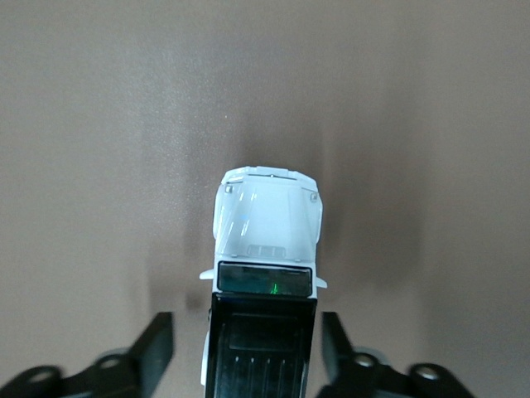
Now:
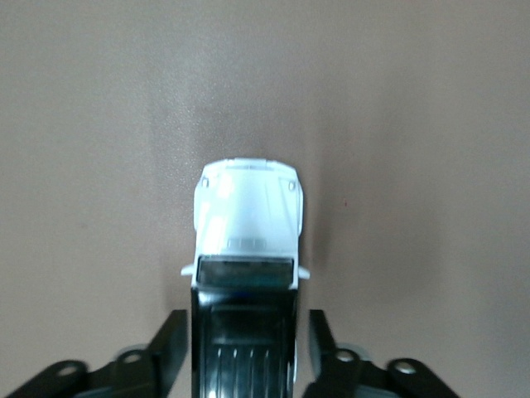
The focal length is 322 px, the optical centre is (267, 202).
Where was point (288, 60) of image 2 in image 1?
out of view
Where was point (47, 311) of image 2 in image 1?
out of view
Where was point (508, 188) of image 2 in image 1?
out of view
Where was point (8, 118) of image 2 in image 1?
out of view
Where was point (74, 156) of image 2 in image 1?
out of view
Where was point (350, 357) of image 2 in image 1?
on the gripper
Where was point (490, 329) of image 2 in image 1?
out of view
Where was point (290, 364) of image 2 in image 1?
moved
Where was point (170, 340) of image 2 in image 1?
on the gripper
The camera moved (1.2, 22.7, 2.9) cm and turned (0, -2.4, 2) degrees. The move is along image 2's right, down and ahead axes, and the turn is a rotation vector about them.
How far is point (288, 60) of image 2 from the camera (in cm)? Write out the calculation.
Match in image 1: out of view, so can't triangulate
Estimated depth ≈ 16.1 cm
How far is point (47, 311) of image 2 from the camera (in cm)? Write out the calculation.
Match in image 1: out of view, so can't triangulate
Estimated depth ≈ 17.2 cm
